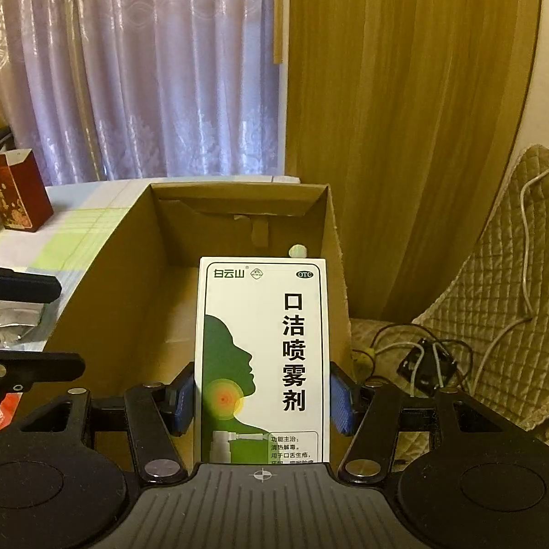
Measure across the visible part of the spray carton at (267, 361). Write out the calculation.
True span ~ 4.6 cm
Edges: (194, 361), (329, 361)
Apparent span = 329 - 194 = 135 px
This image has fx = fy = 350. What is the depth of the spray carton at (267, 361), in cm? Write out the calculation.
Distance from the camera = focal length * true span / apparent span = 350 * 4.6 / 135 = 11.9 cm
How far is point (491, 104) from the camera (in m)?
0.474
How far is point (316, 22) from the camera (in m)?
0.426
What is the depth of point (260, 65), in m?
1.115
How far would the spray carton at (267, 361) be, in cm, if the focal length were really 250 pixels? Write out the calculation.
Distance from the camera = focal length * true span / apparent span = 250 * 4.6 / 135 = 8.5 cm
